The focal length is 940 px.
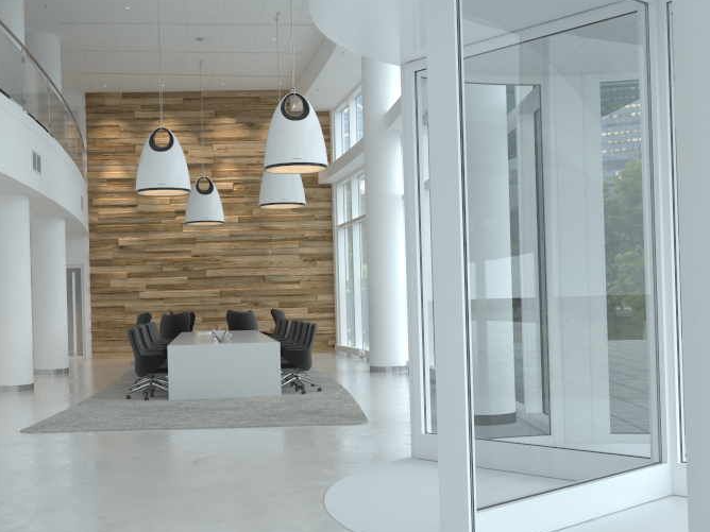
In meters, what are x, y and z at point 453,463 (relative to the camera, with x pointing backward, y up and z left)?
(-4.41, -0.92, -0.46)

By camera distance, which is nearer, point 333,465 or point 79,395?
point 333,465

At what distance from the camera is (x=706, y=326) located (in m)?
2.31

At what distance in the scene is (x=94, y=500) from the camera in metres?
6.02

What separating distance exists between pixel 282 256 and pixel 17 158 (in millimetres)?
11217

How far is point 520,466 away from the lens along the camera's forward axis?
4219 millimetres

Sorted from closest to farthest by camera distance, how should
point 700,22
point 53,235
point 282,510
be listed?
point 700,22, point 282,510, point 53,235

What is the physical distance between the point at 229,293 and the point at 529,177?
782 inches

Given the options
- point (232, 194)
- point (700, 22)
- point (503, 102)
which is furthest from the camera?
point (232, 194)

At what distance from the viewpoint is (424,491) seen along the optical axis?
613 centimetres

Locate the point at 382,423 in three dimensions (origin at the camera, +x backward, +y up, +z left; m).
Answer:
(-9.66, -1.62, -0.28)

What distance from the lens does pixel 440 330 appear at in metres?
4.47

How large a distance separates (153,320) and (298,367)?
37.2 ft

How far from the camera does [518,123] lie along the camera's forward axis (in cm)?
426

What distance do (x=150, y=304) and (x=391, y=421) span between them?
14718 mm

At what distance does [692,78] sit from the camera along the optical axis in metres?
2.36

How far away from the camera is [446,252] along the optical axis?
4452mm

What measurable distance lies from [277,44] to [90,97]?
6.21m

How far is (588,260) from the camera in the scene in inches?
161

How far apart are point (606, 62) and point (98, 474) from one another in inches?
191

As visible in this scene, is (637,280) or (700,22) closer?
(700,22)

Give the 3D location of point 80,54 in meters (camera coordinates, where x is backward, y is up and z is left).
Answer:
(-19.98, 4.52, 5.87)

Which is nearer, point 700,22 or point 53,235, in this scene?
point 700,22
